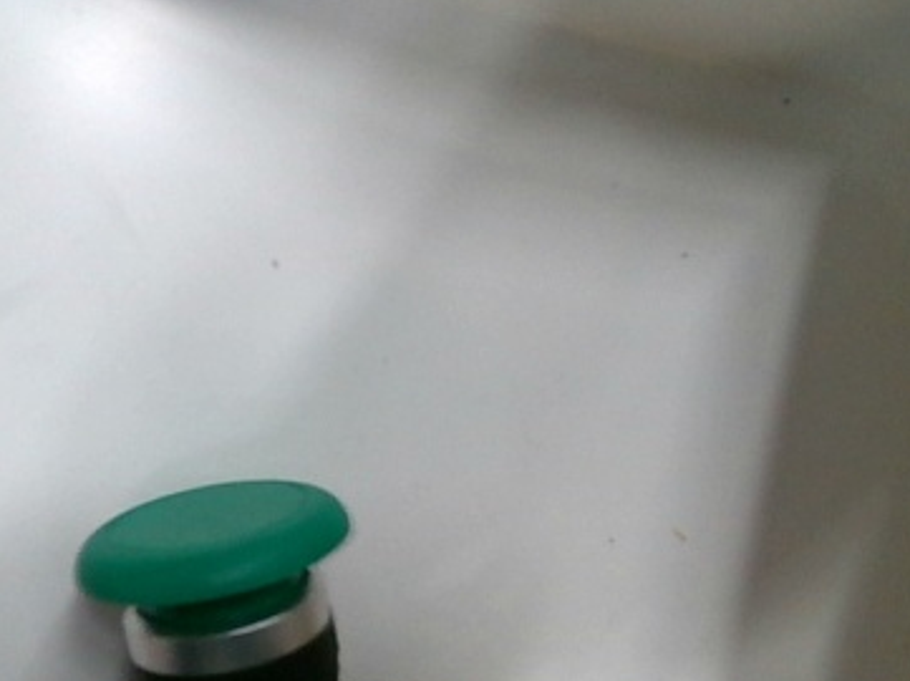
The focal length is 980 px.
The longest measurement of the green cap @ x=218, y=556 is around 3.5 cm.
